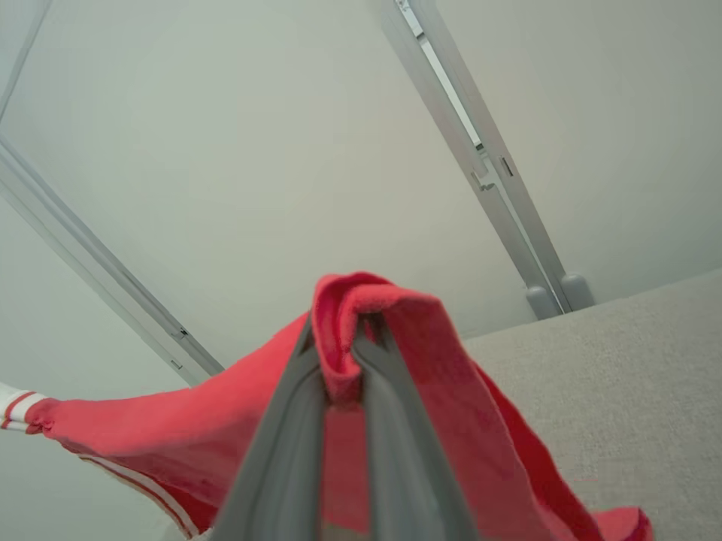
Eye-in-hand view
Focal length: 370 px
Input: Depth reading at the point at (x=526, y=281)?
A. 0.460m B. 0.760m C. 1.256m D. 2.075m
Output: B
Input: quick q: the point at (x=69, y=351) under 2.1m from the cam?
A. No B. Yes
Output: B
Input: Range to the point at (x=705, y=92)?
A. 0.131m B. 0.263m C. 0.527m
Output: C
